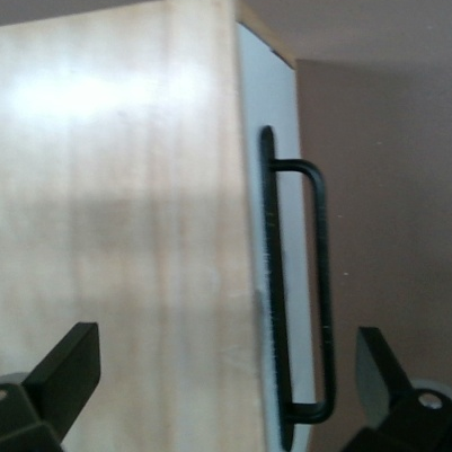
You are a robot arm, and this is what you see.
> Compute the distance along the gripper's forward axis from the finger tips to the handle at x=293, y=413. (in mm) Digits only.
85
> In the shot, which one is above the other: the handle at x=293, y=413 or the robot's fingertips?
the robot's fingertips
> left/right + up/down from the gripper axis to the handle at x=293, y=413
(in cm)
right: 3.2; down: 7.9
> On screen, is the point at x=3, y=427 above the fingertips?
no
